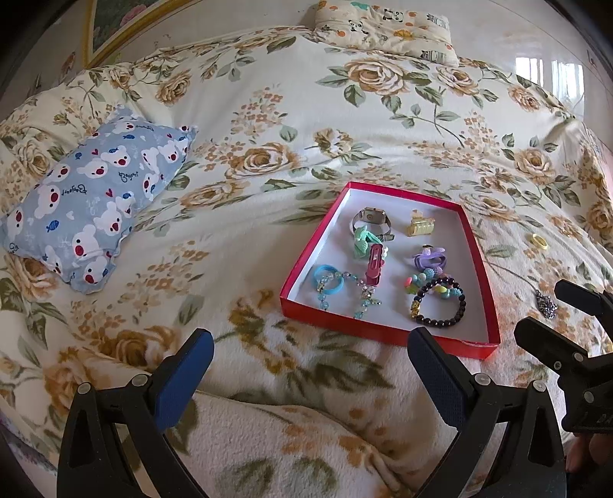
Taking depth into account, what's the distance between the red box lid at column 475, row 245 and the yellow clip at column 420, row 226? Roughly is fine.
9 cm
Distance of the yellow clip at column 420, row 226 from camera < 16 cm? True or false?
false
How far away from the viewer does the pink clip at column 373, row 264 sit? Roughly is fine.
29 cm
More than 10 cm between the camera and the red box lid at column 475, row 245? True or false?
true
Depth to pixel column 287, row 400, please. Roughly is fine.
20 cm
